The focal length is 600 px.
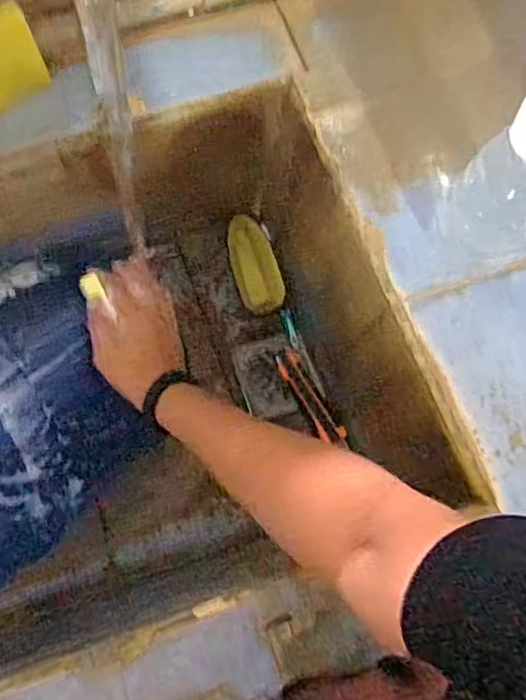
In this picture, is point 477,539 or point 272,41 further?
point 272,41

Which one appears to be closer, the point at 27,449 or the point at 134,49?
the point at 27,449

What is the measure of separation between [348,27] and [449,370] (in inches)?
14.04

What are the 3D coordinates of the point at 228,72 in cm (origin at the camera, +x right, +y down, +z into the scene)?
(-3.5, -28.6, 58.6)

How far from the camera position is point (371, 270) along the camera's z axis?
55.5 cm

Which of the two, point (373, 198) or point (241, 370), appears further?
point (241, 370)

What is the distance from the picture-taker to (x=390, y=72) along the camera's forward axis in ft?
1.929

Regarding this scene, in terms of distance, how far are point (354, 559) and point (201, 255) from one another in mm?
504

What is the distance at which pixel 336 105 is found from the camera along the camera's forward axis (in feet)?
1.890

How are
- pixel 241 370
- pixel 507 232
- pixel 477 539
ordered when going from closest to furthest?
1. pixel 477 539
2. pixel 507 232
3. pixel 241 370

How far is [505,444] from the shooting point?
51.3cm

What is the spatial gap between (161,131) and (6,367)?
285 millimetres

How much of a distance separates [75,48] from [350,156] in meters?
0.284

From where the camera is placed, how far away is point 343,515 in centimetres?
38.8

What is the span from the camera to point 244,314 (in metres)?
0.794

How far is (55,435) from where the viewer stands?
48.1 centimetres

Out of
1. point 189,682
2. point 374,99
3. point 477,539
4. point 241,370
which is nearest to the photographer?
point 477,539

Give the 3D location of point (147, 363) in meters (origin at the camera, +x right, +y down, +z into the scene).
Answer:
(-0.100, 0.010, 0.506)

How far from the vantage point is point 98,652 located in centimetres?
44.9

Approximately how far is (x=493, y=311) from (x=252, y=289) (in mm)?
312

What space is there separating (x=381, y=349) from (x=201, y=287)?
0.282 meters

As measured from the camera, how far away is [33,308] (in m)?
0.512

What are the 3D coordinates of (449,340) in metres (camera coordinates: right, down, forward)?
(0.152, -0.011, 0.528)
